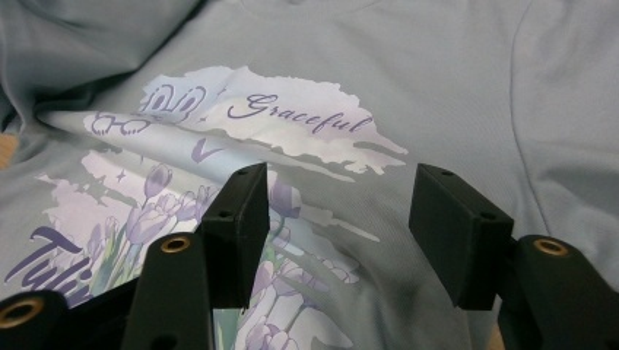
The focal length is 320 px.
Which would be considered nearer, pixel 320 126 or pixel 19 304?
pixel 19 304

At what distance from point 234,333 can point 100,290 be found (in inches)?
3.33

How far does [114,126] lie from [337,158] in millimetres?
133

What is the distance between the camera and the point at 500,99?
152mm

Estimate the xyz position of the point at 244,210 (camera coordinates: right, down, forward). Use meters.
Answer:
(-0.016, 0.009, 0.079)

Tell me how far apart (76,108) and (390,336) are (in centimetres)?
28.3

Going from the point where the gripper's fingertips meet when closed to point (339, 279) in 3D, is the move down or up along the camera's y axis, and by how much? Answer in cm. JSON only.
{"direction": "down", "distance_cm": 3.5}

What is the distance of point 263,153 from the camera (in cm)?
17.4

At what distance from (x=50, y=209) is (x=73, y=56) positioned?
0.118m

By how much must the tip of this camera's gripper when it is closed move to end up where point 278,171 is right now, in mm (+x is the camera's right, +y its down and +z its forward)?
(-24, -11, 49)

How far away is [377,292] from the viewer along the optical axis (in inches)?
4.89

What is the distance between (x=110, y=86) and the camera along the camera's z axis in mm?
263

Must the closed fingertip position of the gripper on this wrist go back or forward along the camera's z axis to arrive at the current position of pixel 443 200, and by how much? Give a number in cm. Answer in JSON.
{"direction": "back", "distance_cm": 2.7}

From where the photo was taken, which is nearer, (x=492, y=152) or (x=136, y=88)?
(x=492, y=152)

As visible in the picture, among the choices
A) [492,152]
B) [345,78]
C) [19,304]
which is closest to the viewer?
[19,304]

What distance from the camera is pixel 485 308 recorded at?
0.251 ft

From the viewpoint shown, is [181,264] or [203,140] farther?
[203,140]

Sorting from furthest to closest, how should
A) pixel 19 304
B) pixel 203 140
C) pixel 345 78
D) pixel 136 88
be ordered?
pixel 136 88 → pixel 345 78 → pixel 203 140 → pixel 19 304

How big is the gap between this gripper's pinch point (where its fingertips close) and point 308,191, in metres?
0.041

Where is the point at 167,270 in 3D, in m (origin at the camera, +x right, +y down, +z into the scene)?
(-0.027, 0.018, 0.061)

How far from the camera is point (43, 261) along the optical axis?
0.190 m

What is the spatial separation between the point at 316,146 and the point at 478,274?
10.8 cm

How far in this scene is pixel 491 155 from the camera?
5.27 inches

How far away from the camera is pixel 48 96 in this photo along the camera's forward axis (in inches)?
9.75

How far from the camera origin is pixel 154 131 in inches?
6.75

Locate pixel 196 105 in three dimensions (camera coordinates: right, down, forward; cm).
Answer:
(-7.7, -4.8, 21.7)

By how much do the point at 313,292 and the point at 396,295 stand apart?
0.112 feet
